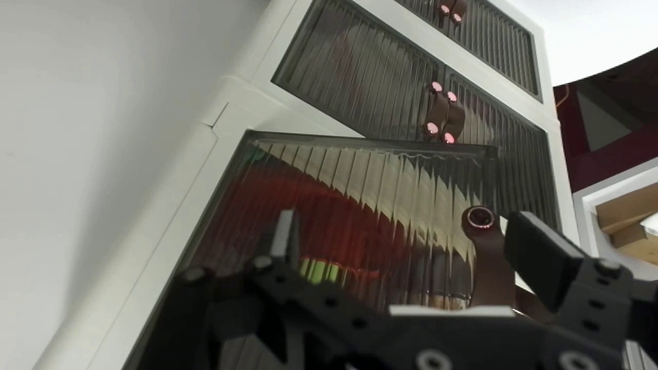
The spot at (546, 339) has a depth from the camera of 78mm.
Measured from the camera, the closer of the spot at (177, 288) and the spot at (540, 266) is the spot at (177, 288).
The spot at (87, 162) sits 539mm from the camera.
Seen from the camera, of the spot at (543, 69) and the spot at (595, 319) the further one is the spot at (543, 69).
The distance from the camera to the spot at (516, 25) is 684mm.
